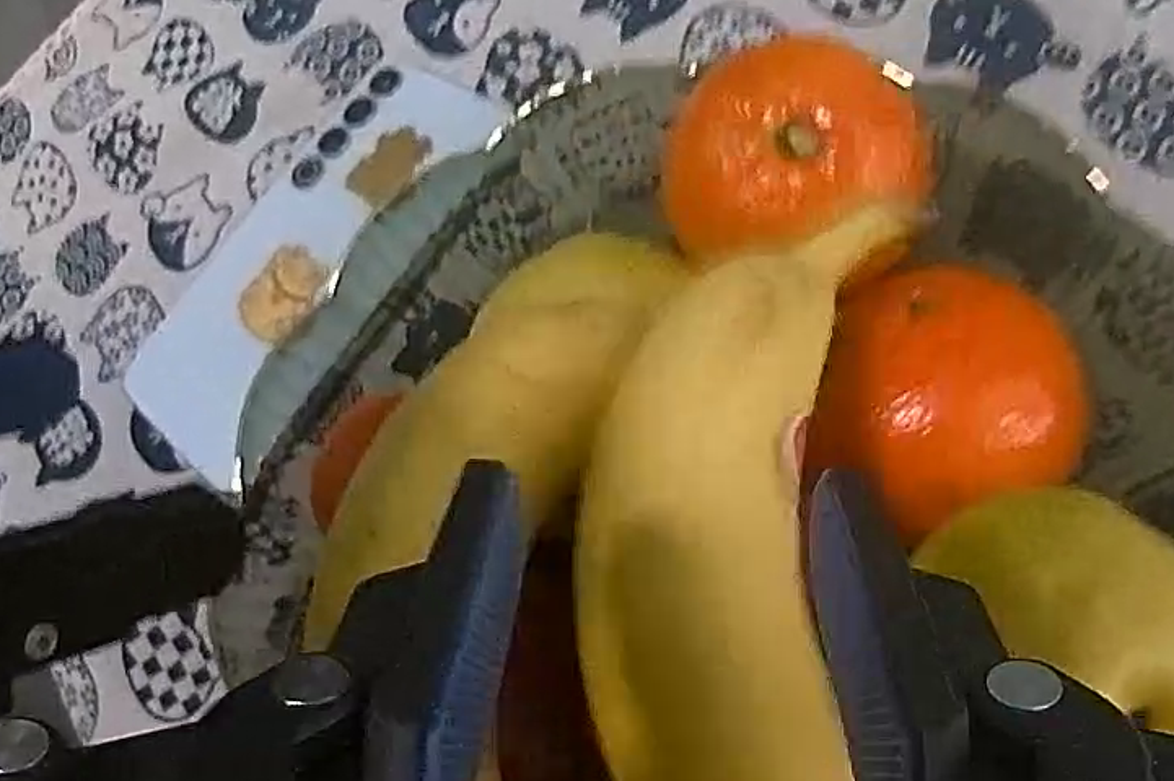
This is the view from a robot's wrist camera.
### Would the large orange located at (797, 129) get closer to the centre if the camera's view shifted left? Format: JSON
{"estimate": "no"}

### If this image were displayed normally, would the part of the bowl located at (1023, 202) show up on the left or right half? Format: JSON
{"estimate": "right"}

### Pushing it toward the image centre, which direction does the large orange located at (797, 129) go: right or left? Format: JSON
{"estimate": "left"}

